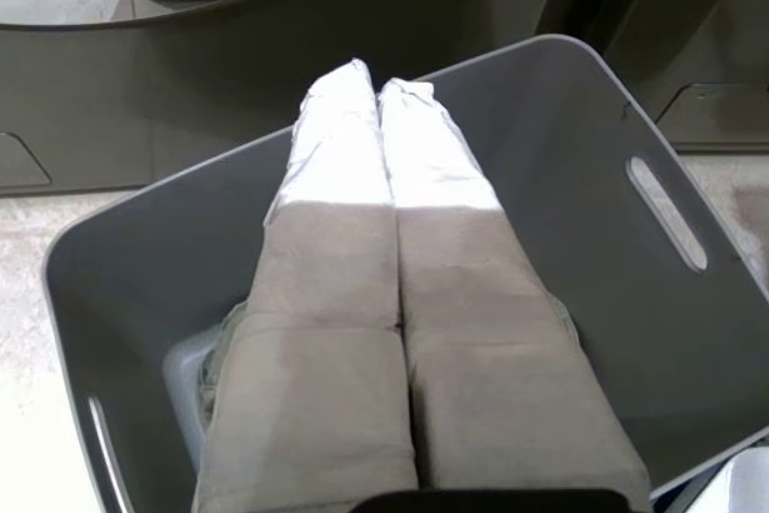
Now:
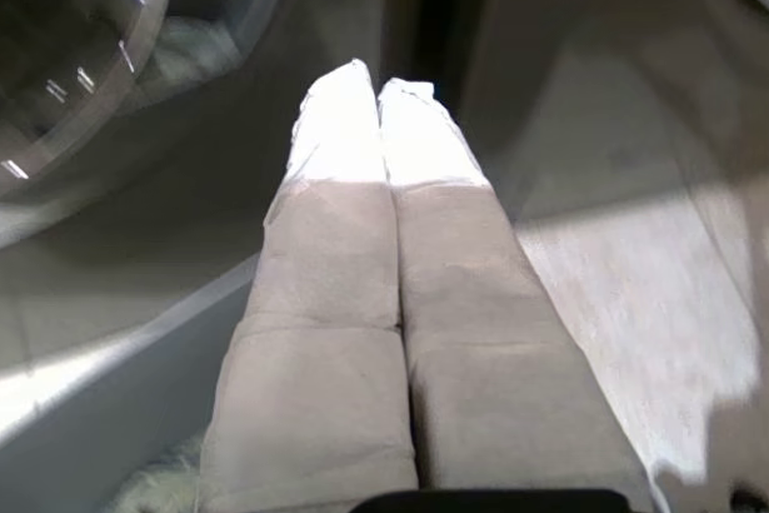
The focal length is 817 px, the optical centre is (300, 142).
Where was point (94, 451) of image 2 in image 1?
[228, 246]
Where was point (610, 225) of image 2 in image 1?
[740, 171]
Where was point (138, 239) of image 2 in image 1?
[299, 63]
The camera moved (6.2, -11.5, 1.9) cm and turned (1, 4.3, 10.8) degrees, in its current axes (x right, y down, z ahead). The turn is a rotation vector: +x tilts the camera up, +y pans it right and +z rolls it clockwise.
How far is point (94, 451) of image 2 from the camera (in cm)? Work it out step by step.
In image 1: (228, 246)
Lens distortion: small
Corrected for the turn = (228, 246) rotated by (-1, -4.3, -10.8) degrees = (188, 279)
Shift in y = 279 − 451 = -172 px
Pixels from centre = 279 − 142 = 137 px
Depth = (focal length × move down − pixels from centre × move ahead) ÷ shift = (817 × (-11.5) − 137 × 1.9) ÷ (-172) = (-9395.5 − 260.3) ÷ (-172) = -9655.8 ÷ (-172) = 56.1 cm
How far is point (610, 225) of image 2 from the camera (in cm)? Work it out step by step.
In image 1: (740, 171)
Lens distortion: small
Corrected for the turn = (740, 171) rotated by (-1, -4.3, -10.8) degrees = (663, 110)
Shift in y = 110 − 225 = -115 px
Pixels from centre = 110 − 142 = -32 px
Depth = (focal length × move down − pixels from centre × move ahead) ÷ shift = (817 × (-11.5) − (-32) × 1.9) ÷ (-115) = (-9395.5 − (-60.8)) ÷ (-115) = -9334.7 ÷ (-115) = 81.2 cm
